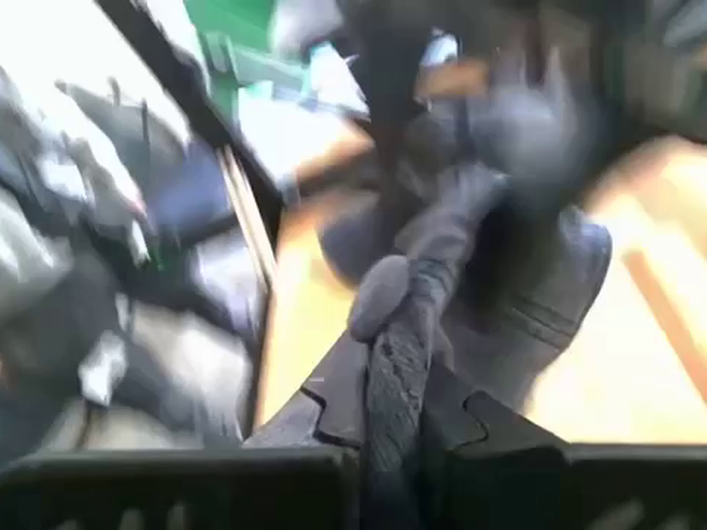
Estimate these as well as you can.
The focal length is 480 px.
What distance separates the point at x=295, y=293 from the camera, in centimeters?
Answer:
53 centimeters.
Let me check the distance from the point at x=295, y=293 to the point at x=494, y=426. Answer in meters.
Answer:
0.48 meters.
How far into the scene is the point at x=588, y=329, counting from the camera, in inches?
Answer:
14 inches.
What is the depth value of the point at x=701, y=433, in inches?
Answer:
11 inches.
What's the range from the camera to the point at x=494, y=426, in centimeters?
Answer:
6 centimeters.
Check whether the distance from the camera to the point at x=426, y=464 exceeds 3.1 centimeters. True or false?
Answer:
True.
